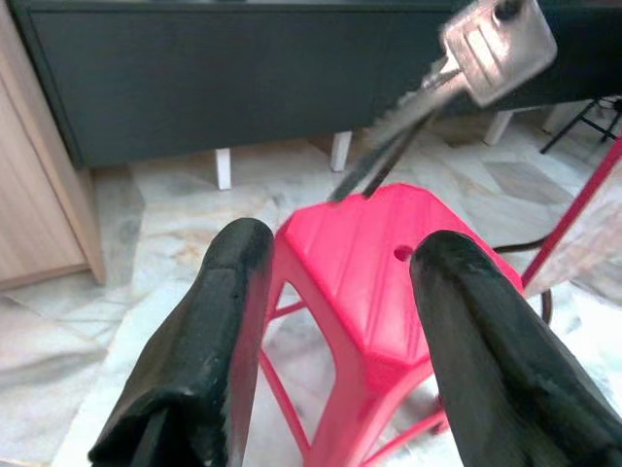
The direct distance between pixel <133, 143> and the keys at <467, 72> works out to 934 mm.
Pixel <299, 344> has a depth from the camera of 902 mm.
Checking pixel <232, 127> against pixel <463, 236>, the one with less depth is pixel <463, 236>.
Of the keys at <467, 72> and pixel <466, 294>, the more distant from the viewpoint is the keys at <467, 72>.
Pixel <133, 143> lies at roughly 914 mm from the camera.
